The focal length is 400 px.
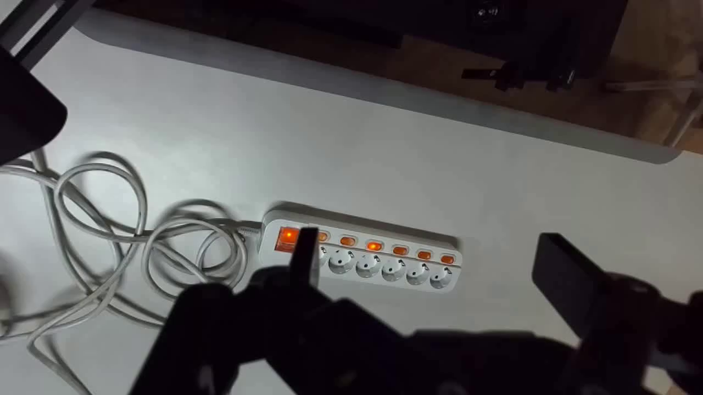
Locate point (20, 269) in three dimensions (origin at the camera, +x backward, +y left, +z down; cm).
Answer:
(-49.3, 40.7, 8.6)

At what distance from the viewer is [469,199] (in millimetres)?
645

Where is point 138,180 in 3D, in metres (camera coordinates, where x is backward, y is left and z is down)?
(-0.497, 0.264, -0.024)

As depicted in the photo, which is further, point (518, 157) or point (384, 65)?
point (384, 65)

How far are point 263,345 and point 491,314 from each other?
0.709 m

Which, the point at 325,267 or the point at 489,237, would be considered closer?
the point at 325,267

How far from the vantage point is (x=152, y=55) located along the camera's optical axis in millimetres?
458

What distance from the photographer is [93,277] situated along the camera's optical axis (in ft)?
1.703

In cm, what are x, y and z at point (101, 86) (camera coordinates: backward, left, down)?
(-45.3, 28.3, -12.7)

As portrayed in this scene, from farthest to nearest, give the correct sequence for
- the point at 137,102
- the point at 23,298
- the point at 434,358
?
the point at 23,298 > the point at 137,102 > the point at 434,358

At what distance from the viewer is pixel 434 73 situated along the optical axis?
143.6 cm

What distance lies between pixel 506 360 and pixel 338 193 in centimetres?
49.5

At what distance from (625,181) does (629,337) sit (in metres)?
0.778

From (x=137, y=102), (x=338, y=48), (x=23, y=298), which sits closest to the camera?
(x=137, y=102)

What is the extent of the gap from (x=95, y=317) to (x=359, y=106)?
1.482ft

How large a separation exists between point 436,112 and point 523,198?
228mm

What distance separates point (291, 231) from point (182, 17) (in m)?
0.920

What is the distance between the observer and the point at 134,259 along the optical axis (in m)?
0.525

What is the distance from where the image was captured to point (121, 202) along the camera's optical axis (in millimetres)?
500

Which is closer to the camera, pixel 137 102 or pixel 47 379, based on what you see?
pixel 137 102

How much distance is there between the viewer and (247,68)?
492mm

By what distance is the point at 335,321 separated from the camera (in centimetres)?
9.1

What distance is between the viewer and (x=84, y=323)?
1.754 ft
